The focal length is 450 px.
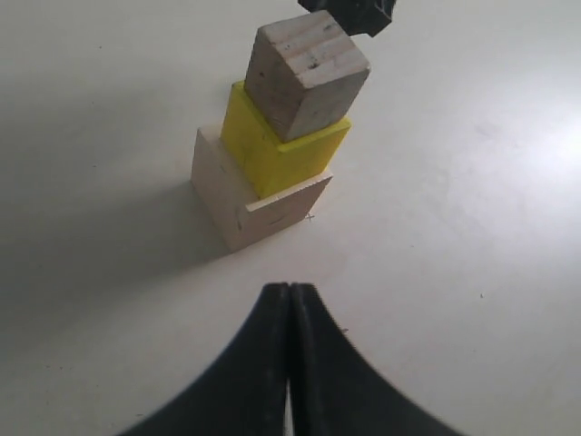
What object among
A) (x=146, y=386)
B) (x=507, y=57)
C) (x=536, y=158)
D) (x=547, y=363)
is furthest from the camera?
(x=507, y=57)

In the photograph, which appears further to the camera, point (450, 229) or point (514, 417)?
point (450, 229)

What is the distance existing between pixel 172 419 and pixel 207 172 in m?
0.300

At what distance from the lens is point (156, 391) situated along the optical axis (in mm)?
314

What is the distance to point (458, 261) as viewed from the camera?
0.432m

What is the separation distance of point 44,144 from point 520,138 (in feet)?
1.669

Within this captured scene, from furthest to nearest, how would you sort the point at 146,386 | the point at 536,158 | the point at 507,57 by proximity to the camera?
the point at 507,57, the point at 536,158, the point at 146,386

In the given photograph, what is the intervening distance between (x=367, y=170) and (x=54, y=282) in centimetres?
29.6

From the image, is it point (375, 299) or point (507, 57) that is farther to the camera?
point (507, 57)

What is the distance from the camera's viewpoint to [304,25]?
25.8cm

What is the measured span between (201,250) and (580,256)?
0.393m

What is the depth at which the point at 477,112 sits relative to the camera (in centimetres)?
54.3

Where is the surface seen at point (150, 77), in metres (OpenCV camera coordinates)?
(-0.136, -0.118, 0.441)

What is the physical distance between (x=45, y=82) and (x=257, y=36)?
0.836ft

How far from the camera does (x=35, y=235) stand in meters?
0.343

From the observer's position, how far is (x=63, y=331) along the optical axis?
0.317 m

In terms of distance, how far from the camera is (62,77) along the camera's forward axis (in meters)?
0.415

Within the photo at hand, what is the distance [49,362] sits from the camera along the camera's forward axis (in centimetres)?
30.6

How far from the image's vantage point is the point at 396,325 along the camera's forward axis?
0.384 metres

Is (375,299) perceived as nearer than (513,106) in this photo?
Yes

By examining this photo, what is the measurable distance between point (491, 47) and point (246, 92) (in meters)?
0.468

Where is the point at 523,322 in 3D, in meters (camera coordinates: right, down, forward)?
(0.217, 0.115, 0.418)

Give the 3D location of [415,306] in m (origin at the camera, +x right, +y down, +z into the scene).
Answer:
(0.112, 0.096, 0.398)
